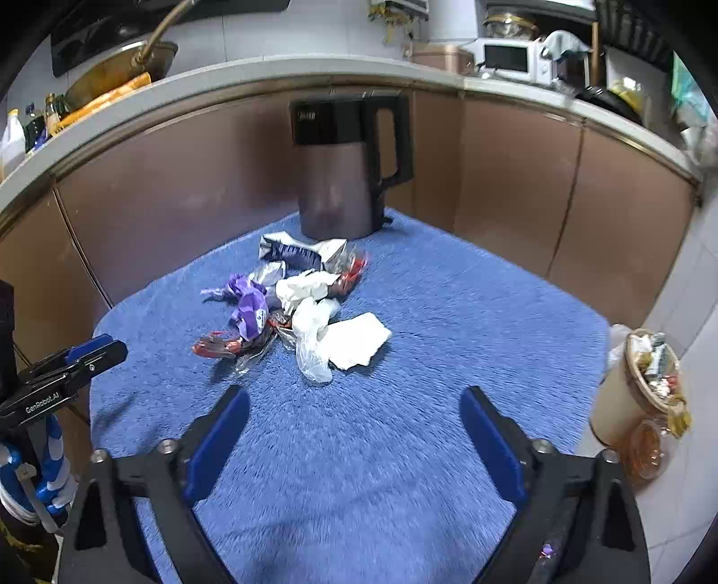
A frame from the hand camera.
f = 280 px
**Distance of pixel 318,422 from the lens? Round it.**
approx. 22 cm

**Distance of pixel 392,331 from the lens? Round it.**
approx. 29 cm

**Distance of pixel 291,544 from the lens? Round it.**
approx. 14 cm

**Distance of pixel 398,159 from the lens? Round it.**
approx. 36 cm

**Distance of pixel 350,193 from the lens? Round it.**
approx. 40 cm

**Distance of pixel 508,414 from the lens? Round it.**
approx. 21 cm

